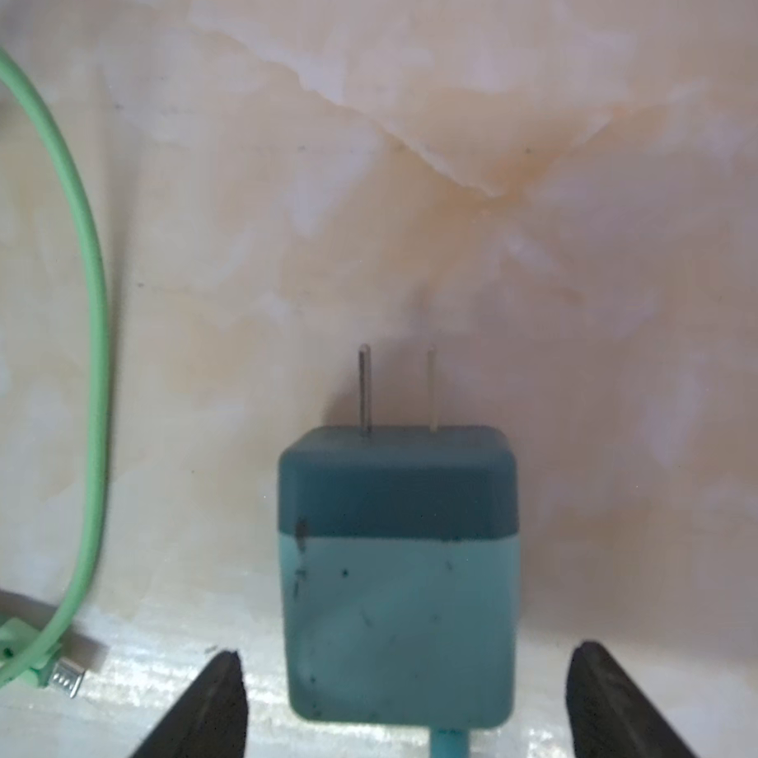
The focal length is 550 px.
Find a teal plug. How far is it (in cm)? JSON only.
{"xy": [398, 499], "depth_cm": 9.5}
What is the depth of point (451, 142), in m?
0.115
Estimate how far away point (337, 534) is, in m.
0.096
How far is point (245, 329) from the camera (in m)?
0.120
